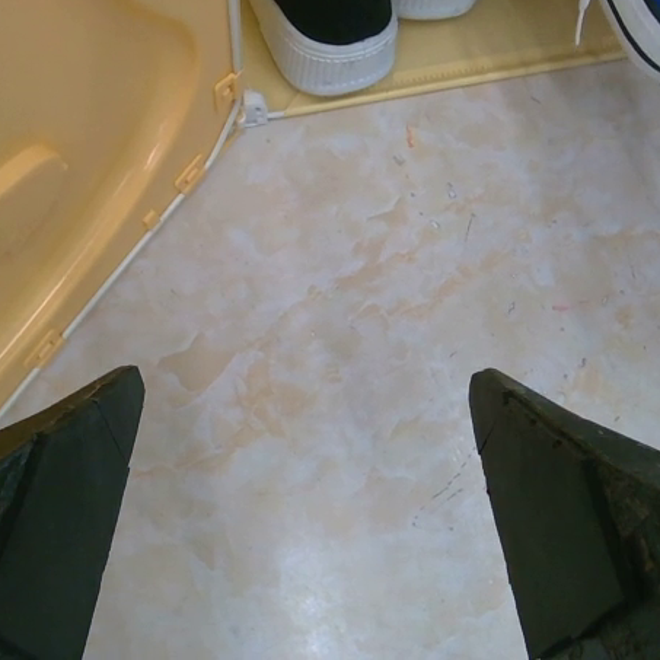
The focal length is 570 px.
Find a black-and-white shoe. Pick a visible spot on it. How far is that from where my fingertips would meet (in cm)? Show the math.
Where the fingertips would meet: at (306, 384), depth ~ 14.9 cm
Black-and-white shoe: at (327, 18), depth ~ 30.7 cm
Forward = object depth - fingertip depth = 30.7 - 14.9 = 15.8 cm
Right of the fingertips ~ 1.2 cm
Down from the fingertips ~ -17.8 cm
Total distance = sqrt(forward**2 + right**2 + down**2) = sqrt(15.8**2 + 1.2**2 + (-17.8)**2) = 23.8 cm
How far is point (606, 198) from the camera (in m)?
0.36
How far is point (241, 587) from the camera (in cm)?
30.2
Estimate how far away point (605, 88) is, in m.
0.38
